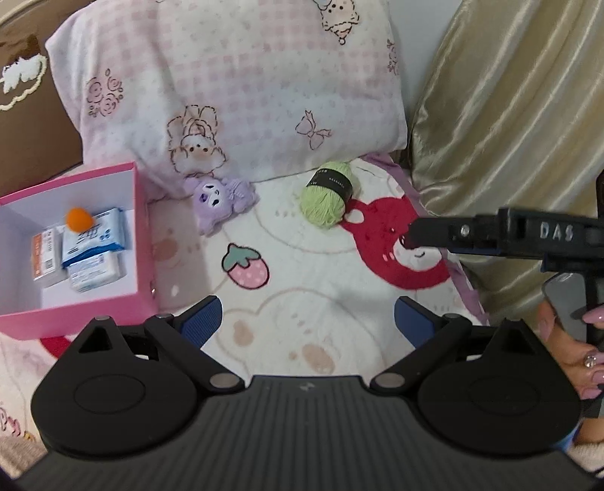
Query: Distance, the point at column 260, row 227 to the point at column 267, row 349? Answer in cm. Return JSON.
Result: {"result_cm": 19.8}
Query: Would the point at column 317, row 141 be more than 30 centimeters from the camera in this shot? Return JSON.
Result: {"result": true}
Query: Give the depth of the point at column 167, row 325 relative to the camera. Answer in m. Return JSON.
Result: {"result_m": 0.089}
